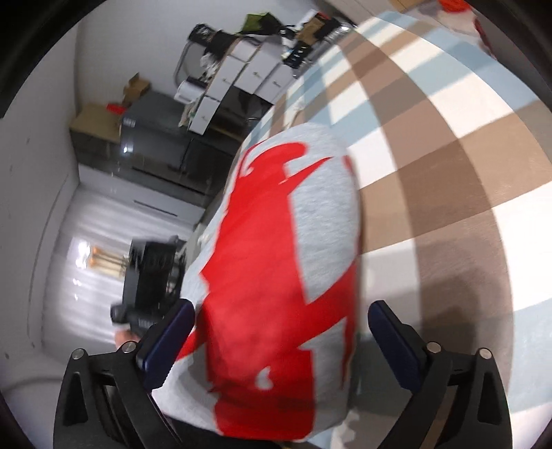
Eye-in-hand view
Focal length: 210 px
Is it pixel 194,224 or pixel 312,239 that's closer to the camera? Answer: pixel 312,239
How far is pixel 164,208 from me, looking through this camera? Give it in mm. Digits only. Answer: 2948
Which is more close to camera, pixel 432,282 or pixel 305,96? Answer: pixel 432,282
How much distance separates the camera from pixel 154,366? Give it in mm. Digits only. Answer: 62
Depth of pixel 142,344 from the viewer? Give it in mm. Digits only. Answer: 66
